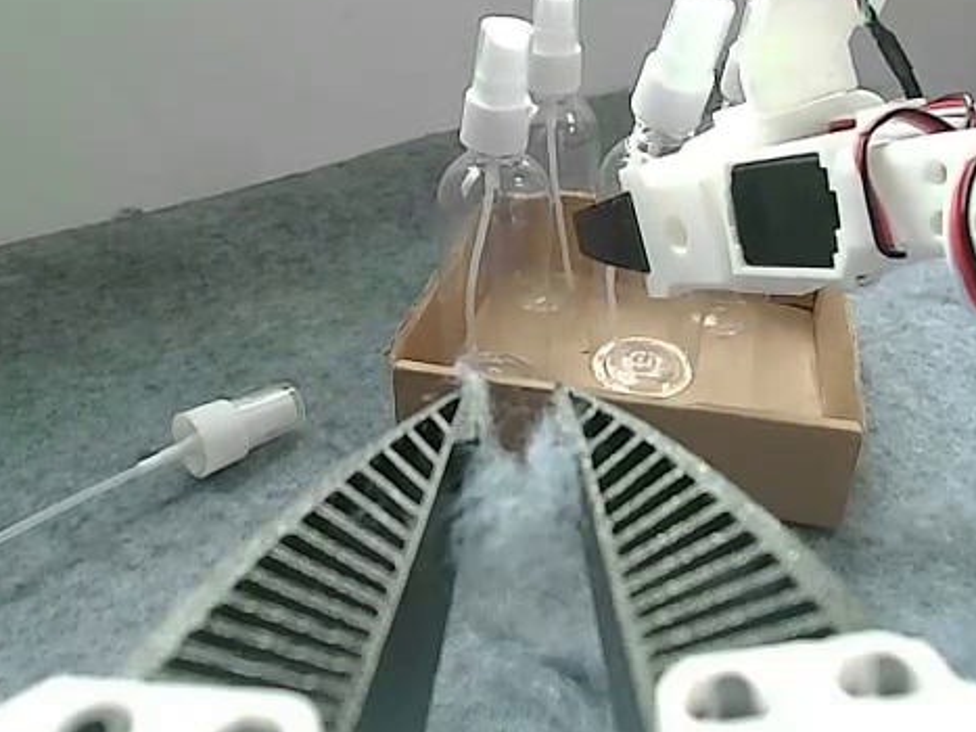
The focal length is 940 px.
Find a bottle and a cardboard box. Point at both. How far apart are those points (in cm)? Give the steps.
Bottle: at (494, 201), depth ~ 32.3 cm
Cardboard box: at (772, 446), depth ~ 29.7 cm
Gap in the image plane ~ 11.9 cm
Depth gap = 32.3 - 29.7 = 2.6 cm
Distance = sqrt(gap in the image plane**2 + depth gap**2) = sqrt(11.9**2 + 2.6**2) = 12.2 cm
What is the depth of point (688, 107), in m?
0.29
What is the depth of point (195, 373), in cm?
37.4
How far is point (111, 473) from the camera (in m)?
0.32
